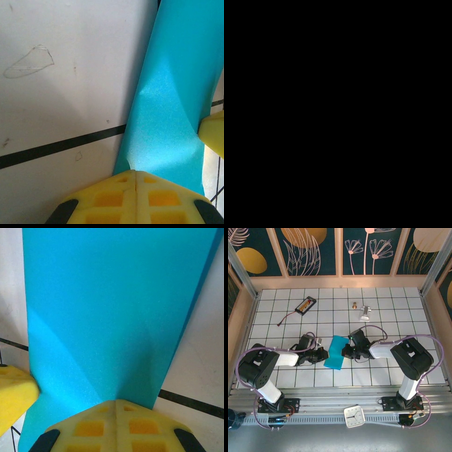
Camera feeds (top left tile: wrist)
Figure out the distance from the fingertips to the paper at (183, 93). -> The gap is 6.2cm.
